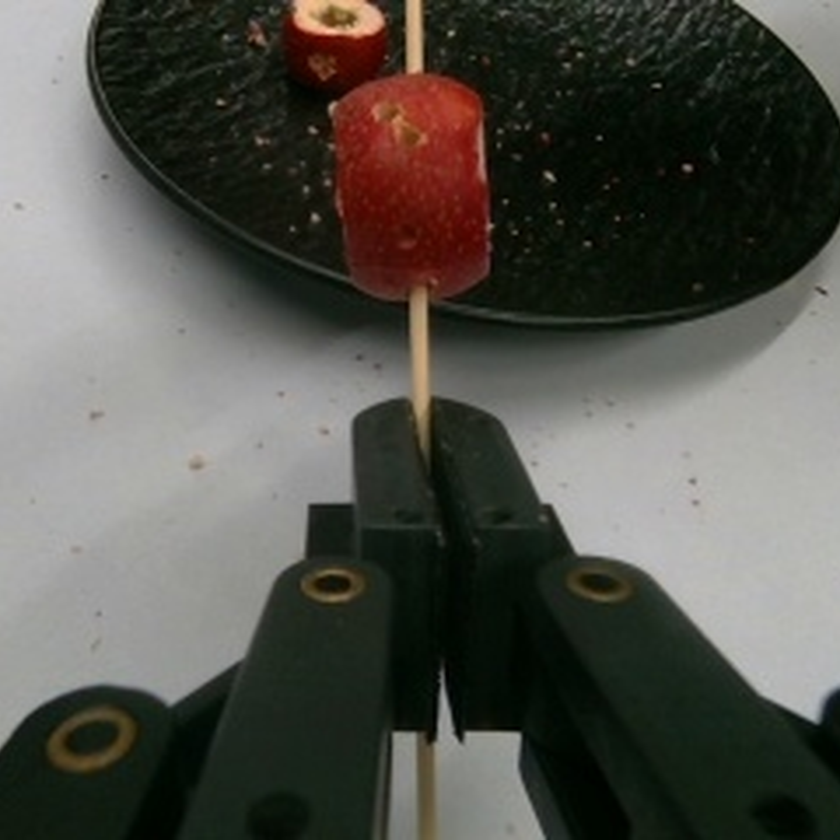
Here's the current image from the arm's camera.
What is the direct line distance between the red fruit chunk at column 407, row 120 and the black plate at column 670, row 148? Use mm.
163mm or so.
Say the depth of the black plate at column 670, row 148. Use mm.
214mm, roughly.
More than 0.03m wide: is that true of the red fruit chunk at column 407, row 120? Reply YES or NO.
NO
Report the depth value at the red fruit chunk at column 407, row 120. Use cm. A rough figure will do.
It's about 8cm away.
